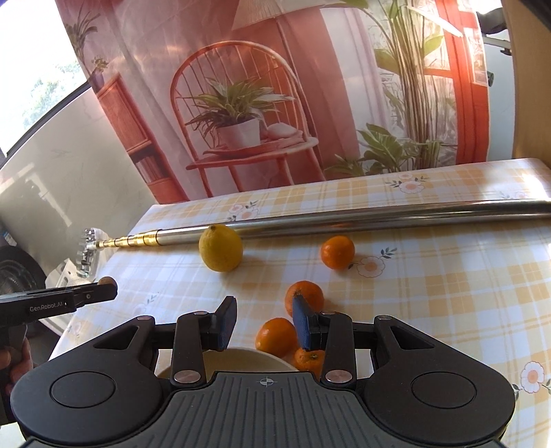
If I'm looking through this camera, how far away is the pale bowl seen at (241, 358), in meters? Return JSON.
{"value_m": 0.214}
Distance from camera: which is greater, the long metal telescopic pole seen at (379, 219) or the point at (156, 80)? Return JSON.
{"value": "point at (156, 80)"}
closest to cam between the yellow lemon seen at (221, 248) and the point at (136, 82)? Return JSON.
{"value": "yellow lemon seen at (221, 248)"}
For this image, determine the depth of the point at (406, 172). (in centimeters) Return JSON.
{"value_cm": 37.7}
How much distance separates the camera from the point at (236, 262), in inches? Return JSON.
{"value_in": 12.4}
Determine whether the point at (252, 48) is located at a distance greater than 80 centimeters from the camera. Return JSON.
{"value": false}
